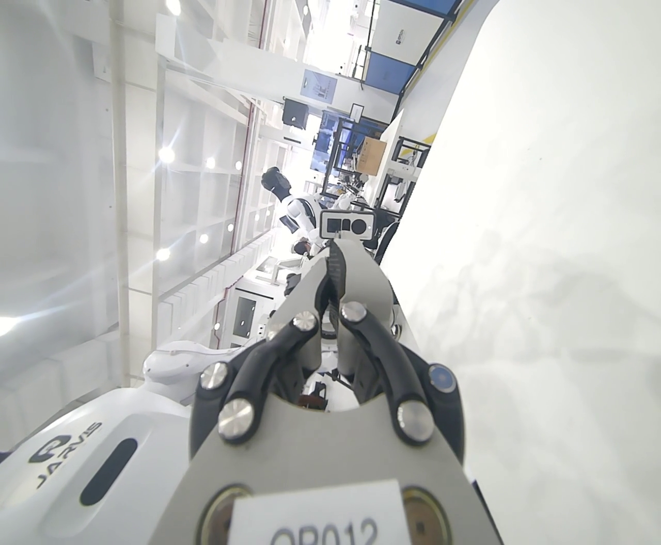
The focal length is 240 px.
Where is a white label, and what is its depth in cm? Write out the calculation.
Pixel: (365, 513)
Opposite edges: (232, 512), (404, 512)
Span in the image = 404 - 232 = 172 px
Actual span ≈ 3.2 cm
Depth = focal length × actual span / span in the image = 240 × 3.2 / 172 = 4.5 cm
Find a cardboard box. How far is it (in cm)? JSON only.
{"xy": [373, 148], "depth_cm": 157.5}
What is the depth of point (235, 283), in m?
5.535
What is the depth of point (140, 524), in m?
0.248
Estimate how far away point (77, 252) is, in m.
2.632
